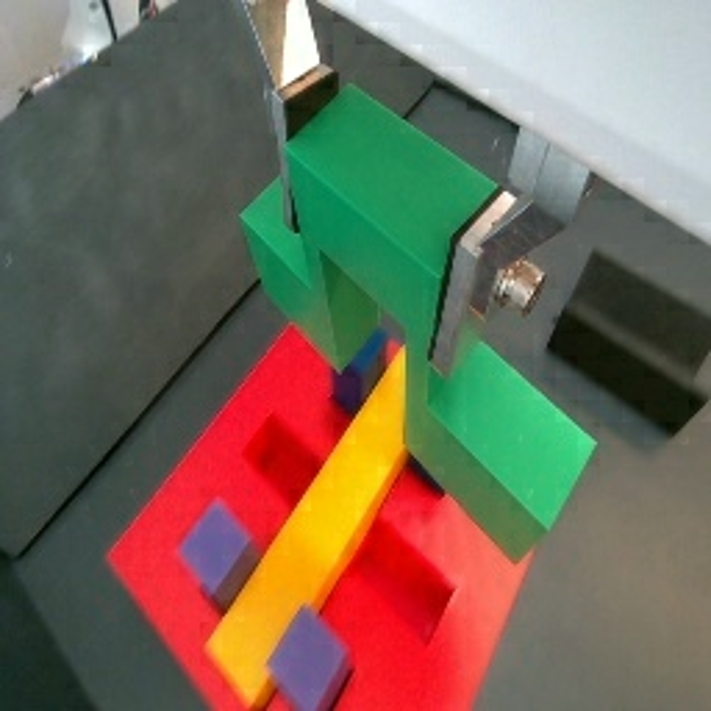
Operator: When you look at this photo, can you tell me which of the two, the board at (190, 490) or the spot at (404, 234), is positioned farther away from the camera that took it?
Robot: The board at (190, 490).
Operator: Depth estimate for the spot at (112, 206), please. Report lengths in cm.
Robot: Around 38.6 cm.
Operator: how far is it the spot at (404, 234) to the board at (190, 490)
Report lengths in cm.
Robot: Around 25.1 cm.
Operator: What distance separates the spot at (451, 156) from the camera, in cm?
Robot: Around 13.6 cm.
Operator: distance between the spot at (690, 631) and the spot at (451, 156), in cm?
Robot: Around 33.9 cm.
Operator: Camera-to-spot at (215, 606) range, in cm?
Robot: Around 27.5 cm.
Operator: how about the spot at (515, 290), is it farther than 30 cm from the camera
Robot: No.
